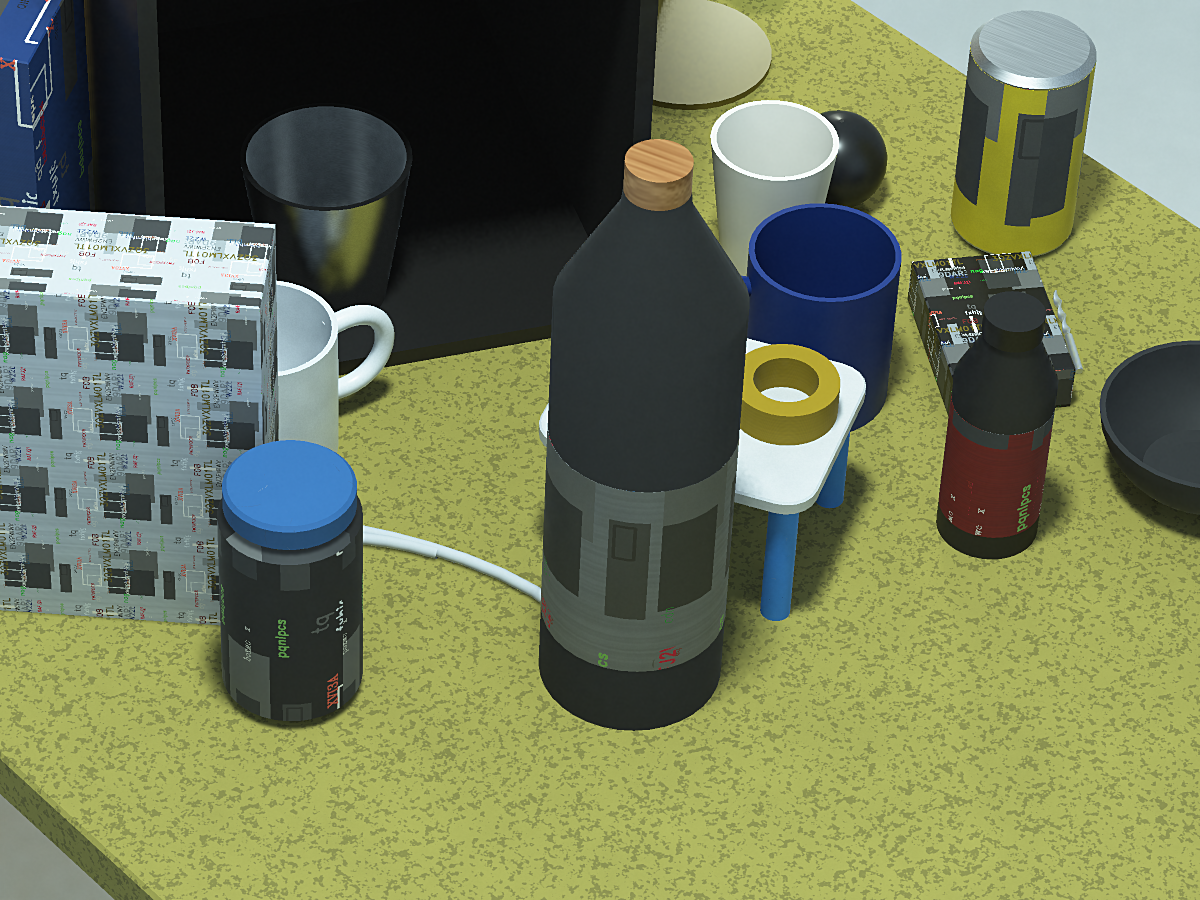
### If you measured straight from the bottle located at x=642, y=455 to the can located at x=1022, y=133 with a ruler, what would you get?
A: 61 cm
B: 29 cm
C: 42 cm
C

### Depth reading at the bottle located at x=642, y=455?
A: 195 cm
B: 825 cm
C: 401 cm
A

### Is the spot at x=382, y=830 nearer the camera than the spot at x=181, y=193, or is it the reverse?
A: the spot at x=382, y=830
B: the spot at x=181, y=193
A

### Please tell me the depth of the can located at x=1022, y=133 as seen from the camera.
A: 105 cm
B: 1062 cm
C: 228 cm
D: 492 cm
C

